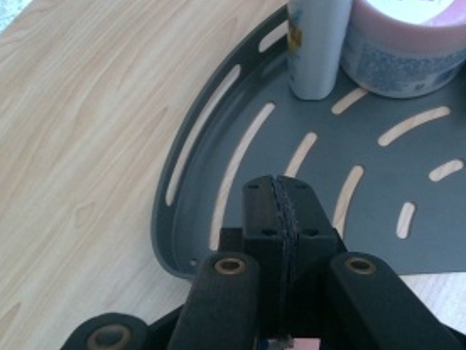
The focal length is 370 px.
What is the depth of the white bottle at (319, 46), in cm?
22.8
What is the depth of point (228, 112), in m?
0.276
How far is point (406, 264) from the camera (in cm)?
22.7
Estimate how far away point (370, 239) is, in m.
0.235
